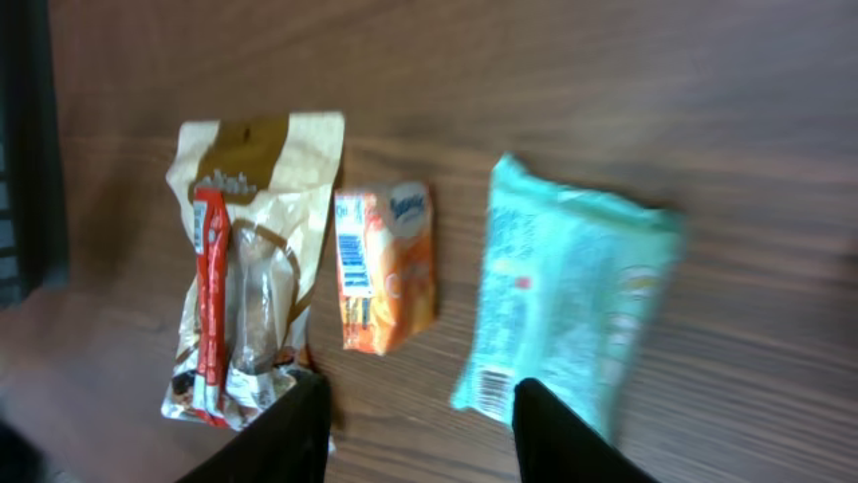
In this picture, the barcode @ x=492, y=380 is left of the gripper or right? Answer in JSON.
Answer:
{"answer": "right"}
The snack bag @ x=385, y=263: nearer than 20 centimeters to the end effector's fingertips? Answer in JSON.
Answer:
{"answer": true}
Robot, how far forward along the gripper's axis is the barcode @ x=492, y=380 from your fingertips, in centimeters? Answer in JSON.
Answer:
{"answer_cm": 8.5}
